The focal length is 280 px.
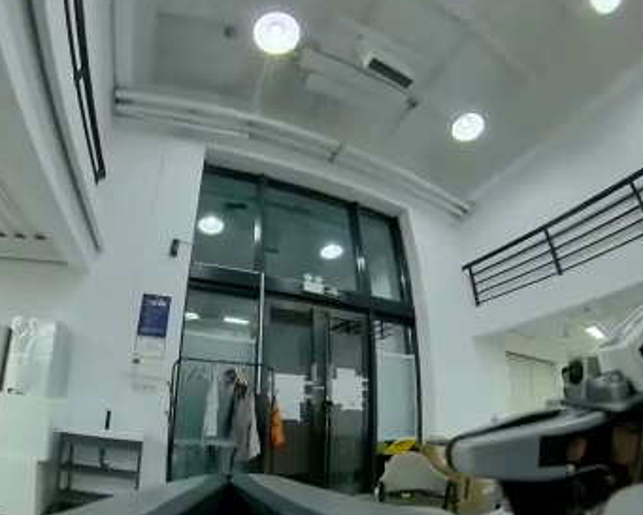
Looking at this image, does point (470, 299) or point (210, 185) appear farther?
point (470, 299)

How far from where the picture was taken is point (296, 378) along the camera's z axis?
3203mm

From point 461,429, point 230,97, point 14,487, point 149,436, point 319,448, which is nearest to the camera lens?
point 14,487

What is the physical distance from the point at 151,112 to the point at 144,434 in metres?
4.02

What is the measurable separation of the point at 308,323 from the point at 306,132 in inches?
106.29

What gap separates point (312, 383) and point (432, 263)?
306.5 cm

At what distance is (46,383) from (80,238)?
1.31 meters

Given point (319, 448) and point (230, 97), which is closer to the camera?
point (319, 448)

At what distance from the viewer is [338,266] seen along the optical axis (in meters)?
4.46

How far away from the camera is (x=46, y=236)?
2.08 meters

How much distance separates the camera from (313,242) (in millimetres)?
4445

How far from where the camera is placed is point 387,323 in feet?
14.45

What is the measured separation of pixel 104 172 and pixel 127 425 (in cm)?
294.6

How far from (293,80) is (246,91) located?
0.78m

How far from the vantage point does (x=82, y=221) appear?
6.327ft

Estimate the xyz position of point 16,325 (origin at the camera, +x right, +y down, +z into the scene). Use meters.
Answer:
(-2.473, 0.401, 1.430)

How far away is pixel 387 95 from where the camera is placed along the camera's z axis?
4188 millimetres

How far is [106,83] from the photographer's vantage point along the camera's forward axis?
2765mm

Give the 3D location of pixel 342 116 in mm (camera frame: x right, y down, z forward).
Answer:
(425, -2380, 4961)

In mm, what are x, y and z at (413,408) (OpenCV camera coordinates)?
(1489, 2128, 3947)

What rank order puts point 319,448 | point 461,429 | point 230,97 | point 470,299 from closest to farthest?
point 319,448, point 461,429, point 230,97, point 470,299

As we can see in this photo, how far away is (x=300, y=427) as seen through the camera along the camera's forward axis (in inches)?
115.79
